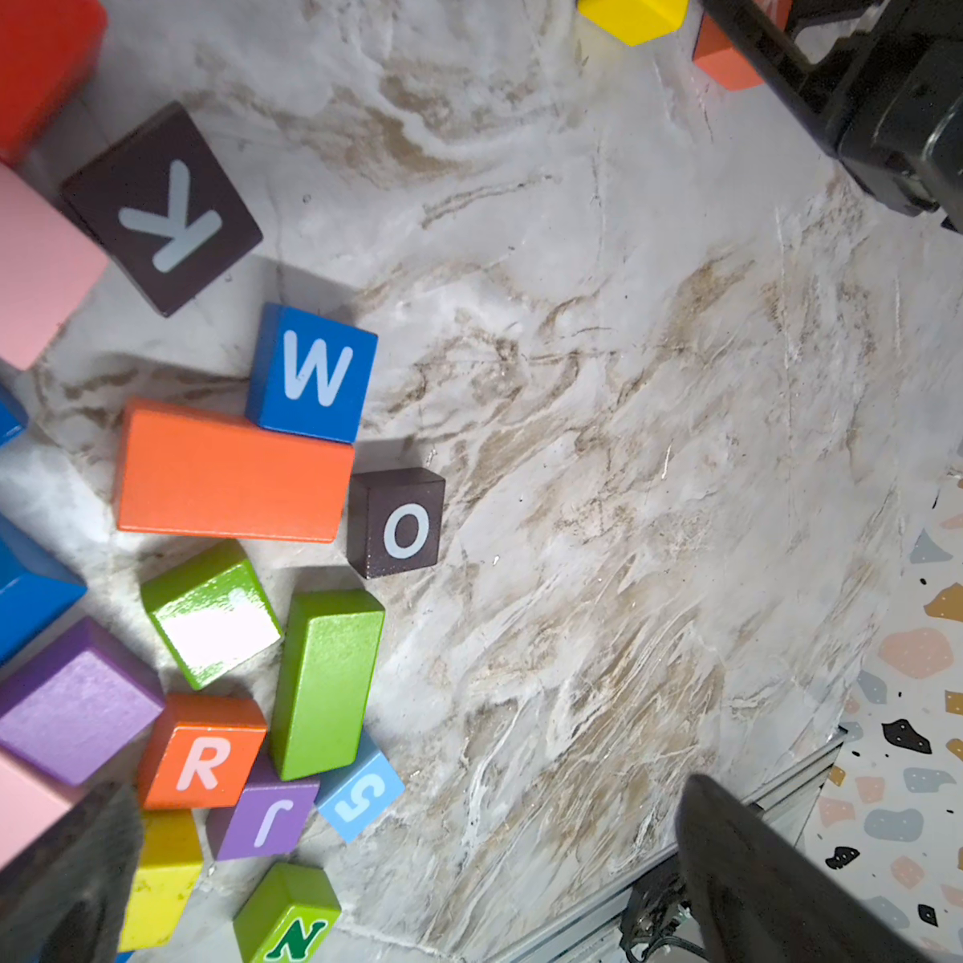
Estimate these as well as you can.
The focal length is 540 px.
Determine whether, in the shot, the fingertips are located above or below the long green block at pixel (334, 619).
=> Below
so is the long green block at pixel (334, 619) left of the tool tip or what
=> Yes
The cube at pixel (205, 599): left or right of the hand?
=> Left
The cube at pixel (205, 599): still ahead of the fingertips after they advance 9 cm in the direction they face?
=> No
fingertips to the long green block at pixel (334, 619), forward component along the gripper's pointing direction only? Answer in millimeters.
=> 77 mm
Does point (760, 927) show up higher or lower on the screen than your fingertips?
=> Lower
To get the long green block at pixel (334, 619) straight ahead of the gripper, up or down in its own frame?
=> Down
